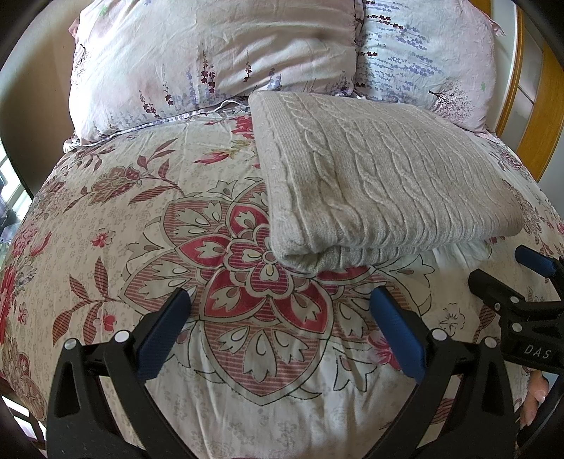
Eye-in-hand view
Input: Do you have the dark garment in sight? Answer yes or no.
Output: No
